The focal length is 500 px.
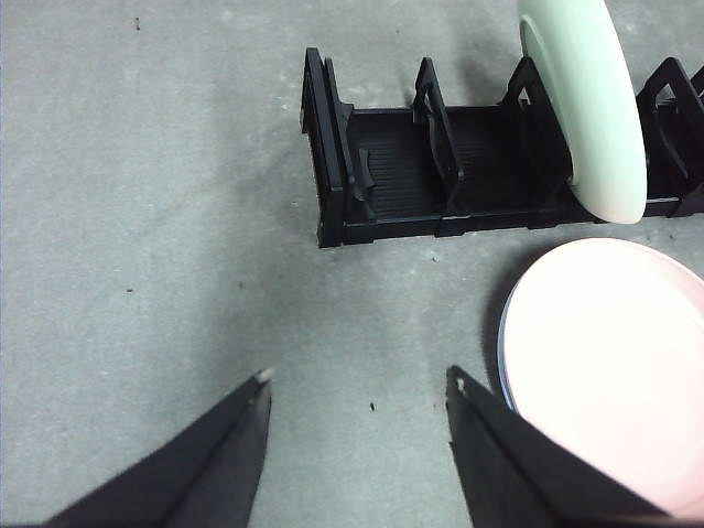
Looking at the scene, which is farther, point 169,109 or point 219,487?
point 169,109

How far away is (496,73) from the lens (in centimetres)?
47.7

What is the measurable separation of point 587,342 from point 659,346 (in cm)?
5.7

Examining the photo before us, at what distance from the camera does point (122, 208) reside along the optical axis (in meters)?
0.366

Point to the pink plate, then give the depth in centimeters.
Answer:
(605,352), 36.7 centimeters

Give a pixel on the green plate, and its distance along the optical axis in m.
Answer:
(588, 109), 0.274 m

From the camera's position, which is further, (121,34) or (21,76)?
(121,34)

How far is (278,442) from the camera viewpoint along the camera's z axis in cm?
31.5

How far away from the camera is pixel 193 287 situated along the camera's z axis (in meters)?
0.349

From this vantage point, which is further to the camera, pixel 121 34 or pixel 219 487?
pixel 121 34

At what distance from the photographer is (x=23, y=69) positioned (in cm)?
40.4

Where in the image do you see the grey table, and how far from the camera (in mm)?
[143,219], 365 mm

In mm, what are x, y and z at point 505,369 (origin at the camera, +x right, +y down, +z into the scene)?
(104, 72, 338)

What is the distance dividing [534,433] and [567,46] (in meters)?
0.252

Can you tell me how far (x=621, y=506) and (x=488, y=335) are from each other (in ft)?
1.002

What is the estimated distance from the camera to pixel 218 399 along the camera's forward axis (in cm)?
32.1

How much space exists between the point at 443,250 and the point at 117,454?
0.260 metres

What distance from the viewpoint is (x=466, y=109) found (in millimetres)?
427

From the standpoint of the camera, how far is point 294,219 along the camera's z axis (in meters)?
0.382

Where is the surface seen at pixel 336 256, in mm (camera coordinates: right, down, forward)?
(-12, -6, 374)
